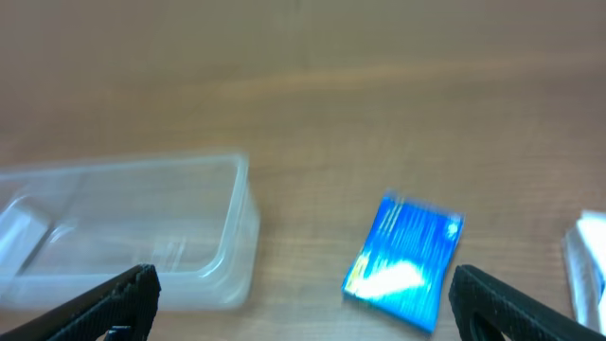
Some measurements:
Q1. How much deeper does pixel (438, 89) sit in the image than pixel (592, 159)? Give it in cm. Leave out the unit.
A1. 13.9

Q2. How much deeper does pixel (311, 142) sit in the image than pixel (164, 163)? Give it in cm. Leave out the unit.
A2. 13.3

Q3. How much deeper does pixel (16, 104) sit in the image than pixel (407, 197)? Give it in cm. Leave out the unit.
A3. 36.1

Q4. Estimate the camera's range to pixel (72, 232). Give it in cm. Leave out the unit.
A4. 41.6

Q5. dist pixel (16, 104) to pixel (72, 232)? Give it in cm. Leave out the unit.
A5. 53.8

